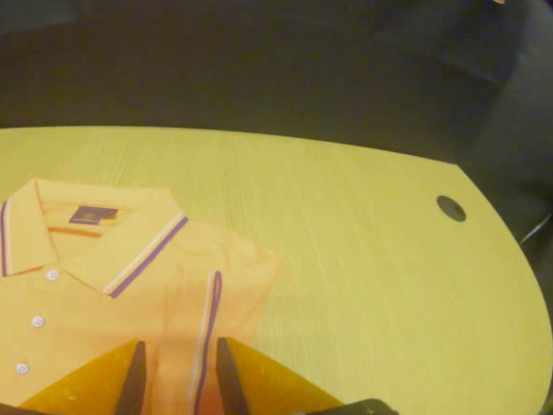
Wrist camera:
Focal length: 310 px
The distance between the lens and the spot at pixel (x=123, y=396) is 78 millimetres.
The extra depth of the pale wooden bench located at (x=377, y=265) over the spot at pixel (x=314, y=321) is 60 millimetres.
The z-distance from the camera to the spot at pixel (x=388, y=308) is 233 millimetres.
From the camera's viewpoint, the closer of the spot at pixel (x=414, y=319) and the spot at pixel (x=378, y=268) is the spot at pixel (x=414, y=319).
From the camera's viewpoint, the closer of the spot at pixel (x=27, y=133) and the spot at pixel (x=147, y=8) is the spot at pixel (x=147, y=8).
